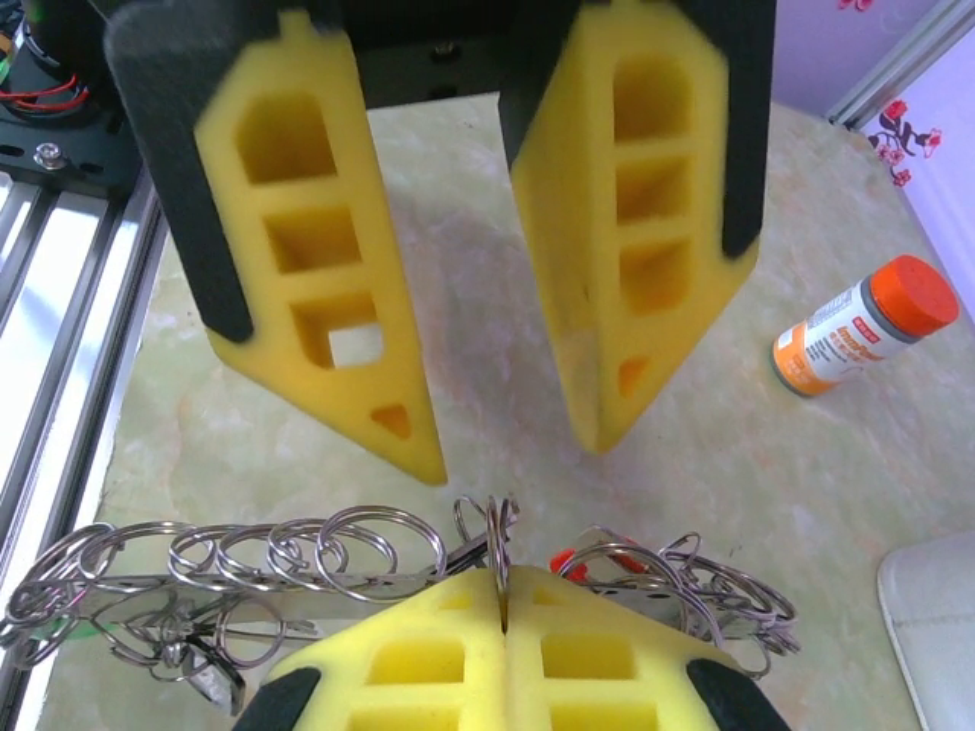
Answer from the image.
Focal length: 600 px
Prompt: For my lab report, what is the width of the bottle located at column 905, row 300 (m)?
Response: 0.052 m

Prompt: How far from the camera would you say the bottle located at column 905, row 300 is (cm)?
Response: 35.7 cm

